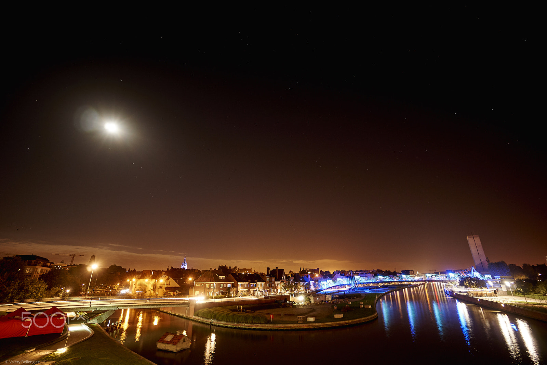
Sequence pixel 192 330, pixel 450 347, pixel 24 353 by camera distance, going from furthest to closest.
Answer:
pixel 192 330 → pixel 450 347 → pixel 24 353

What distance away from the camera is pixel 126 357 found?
27156 mm

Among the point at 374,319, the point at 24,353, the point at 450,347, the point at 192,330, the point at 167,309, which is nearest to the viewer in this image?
the point at 24,353

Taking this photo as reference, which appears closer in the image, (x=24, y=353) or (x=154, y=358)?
(x=24, y=353)

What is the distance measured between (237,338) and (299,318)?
13.1 meters

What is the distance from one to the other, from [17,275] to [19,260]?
1036 centimetres

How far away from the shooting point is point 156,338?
40531 mm

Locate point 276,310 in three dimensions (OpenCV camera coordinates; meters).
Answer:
(0.87, 34.07, 64.56)

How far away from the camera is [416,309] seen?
76.2 meters

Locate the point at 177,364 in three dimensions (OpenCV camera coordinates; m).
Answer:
(-12.10, 23.05, 30.64)

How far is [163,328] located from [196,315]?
822 cm

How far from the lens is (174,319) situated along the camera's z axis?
56656 mm

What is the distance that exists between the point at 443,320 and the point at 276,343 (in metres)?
43.3

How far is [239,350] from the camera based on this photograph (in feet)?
117

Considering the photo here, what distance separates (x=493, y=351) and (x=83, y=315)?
6616 cm

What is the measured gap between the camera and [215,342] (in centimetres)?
3941

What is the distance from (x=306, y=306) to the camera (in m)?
71.2

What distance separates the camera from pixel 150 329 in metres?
47.1

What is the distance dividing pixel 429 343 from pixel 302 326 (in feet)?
68.5

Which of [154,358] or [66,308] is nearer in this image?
[154,358]

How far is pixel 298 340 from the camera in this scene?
39.8m

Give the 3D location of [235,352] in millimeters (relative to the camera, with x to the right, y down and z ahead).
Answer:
(-5578, 24569, 35094)

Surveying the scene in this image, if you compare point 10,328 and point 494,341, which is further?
point 494,341
